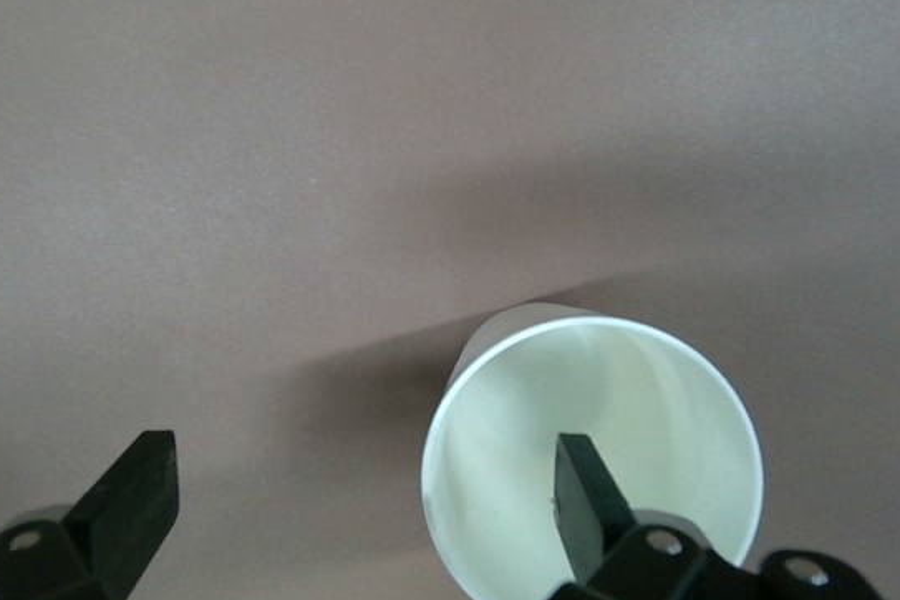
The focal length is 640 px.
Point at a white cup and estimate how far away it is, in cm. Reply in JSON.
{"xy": [542, 372], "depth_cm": 22.5}
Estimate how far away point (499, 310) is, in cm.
22.7
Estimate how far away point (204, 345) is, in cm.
23.2
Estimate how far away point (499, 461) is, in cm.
21.8
